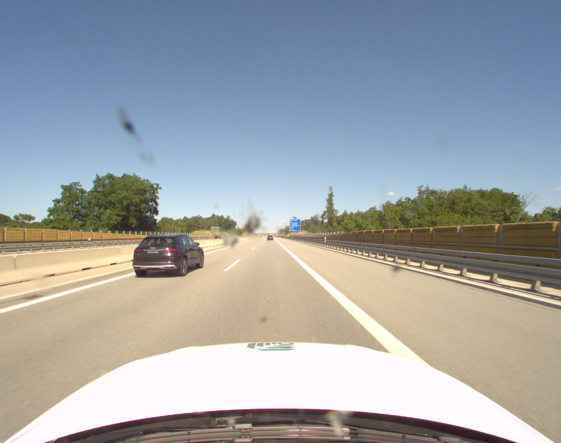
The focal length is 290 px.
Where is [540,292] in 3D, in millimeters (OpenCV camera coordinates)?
(6129, 1660, 7107)

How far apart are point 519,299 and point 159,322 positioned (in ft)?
25.1

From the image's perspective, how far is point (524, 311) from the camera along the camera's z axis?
5665 millimetres

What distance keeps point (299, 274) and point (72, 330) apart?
7.62 meters

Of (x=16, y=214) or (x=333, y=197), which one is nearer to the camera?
(x=16, y=214)

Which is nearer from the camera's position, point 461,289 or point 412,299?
point 412,299

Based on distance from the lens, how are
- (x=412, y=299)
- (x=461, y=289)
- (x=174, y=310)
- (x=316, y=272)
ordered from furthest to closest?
1. (x=316, y=272)
2. (x=461, y=289)
3. (x=412, y=299)
4. (x=174, y=310)

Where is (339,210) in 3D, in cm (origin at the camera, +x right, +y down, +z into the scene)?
(1294, -230, 6505)

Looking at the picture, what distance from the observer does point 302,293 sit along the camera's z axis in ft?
24.1

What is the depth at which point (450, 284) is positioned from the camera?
864 cm

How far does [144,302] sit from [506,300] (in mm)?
8080

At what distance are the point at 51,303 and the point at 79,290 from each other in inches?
64.6

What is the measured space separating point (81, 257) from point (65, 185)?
5154 cm

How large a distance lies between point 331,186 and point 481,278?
58.7 metres

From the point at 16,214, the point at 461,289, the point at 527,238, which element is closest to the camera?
the point at 461,289

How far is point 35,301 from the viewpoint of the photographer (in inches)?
256

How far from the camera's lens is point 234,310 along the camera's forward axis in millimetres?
5757

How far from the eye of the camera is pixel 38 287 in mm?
7687

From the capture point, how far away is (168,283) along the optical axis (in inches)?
353

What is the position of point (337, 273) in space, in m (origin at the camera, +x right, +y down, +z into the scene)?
(2.17, 1.98, 11.17)

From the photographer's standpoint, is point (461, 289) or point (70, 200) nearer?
point (461, 289)

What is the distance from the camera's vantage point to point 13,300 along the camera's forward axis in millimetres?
6580

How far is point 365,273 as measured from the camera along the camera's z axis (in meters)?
10.9
